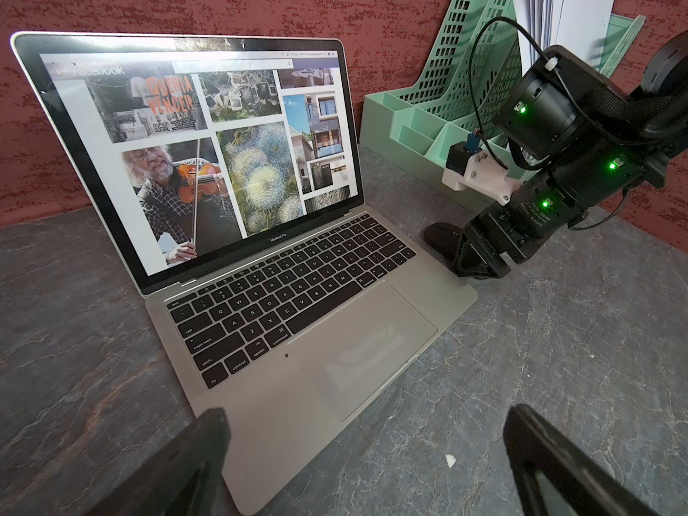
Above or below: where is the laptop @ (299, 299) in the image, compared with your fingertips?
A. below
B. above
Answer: B
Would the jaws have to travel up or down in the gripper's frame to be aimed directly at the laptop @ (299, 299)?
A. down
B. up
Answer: A
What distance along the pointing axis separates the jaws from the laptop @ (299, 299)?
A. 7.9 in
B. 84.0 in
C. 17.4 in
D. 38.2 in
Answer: A
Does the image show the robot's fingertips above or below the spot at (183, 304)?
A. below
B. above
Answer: A
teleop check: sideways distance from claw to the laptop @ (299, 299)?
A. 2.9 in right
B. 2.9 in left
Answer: B
